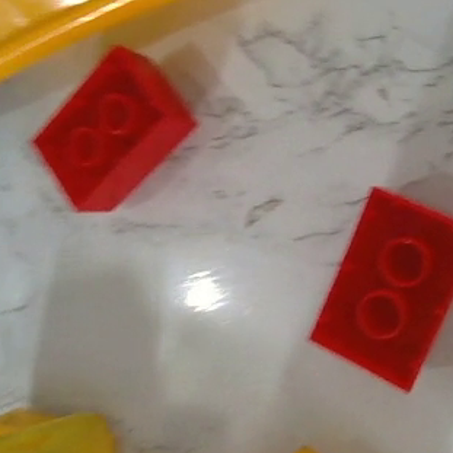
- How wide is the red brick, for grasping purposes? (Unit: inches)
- 1.2 in
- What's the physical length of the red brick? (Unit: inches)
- 1.9 in
